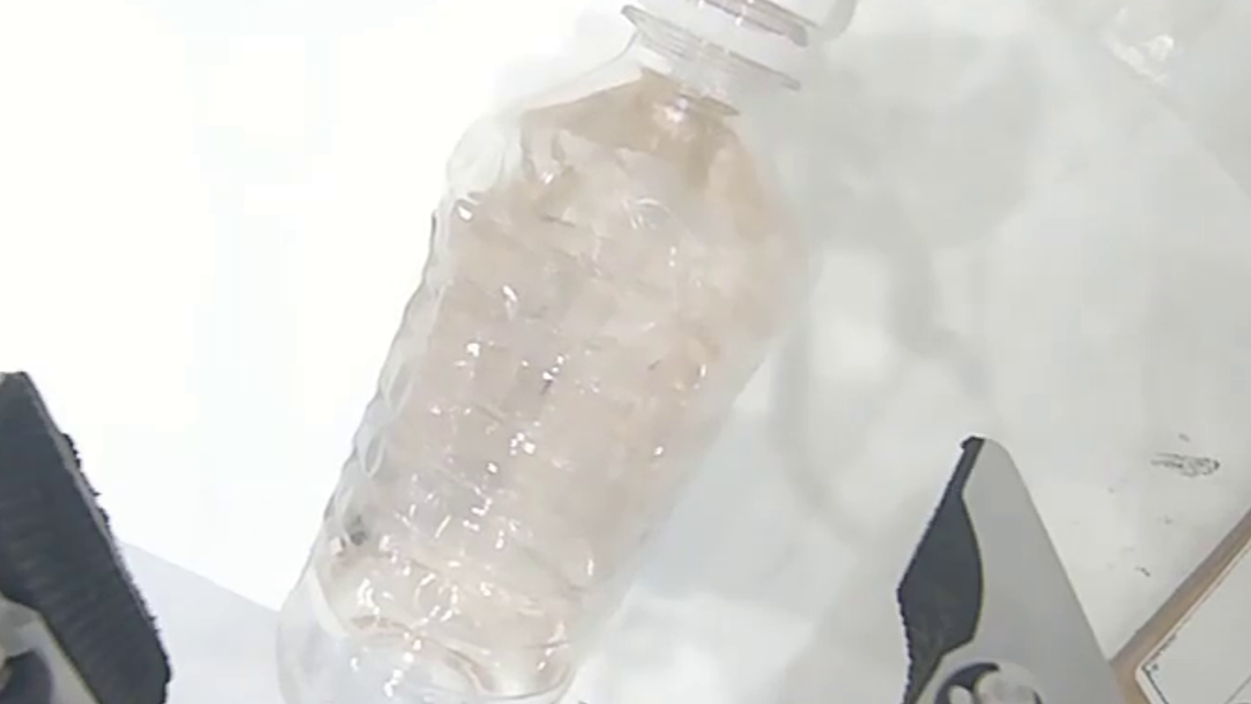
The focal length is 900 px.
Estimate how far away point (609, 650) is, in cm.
24.1
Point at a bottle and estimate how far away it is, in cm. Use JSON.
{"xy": [613, 253], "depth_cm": 15.2}
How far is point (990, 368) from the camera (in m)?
0.187
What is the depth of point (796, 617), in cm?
22.4
